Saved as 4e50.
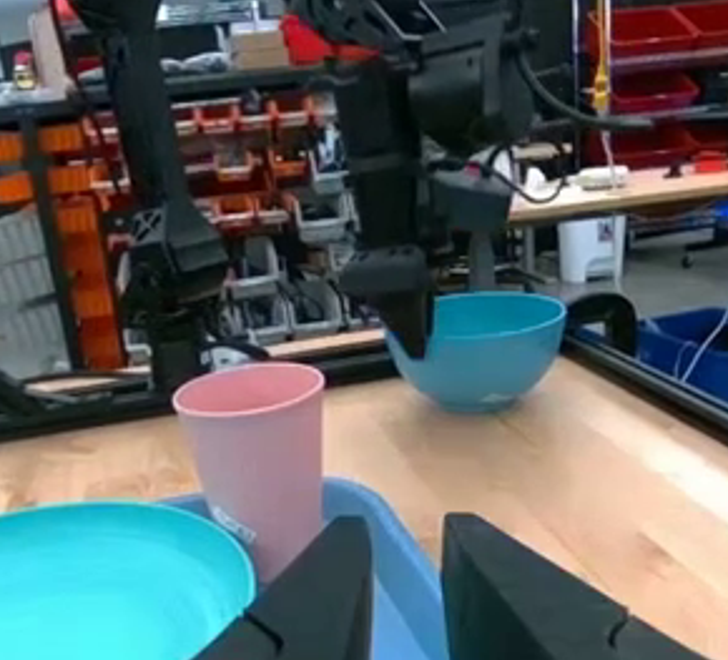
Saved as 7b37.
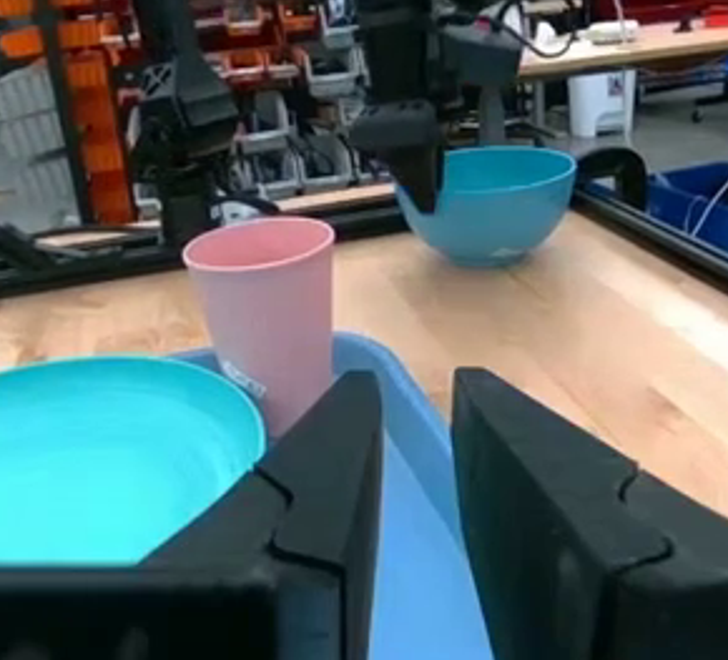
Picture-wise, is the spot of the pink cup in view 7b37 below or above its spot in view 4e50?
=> above
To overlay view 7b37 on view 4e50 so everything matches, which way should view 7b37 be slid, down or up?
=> down
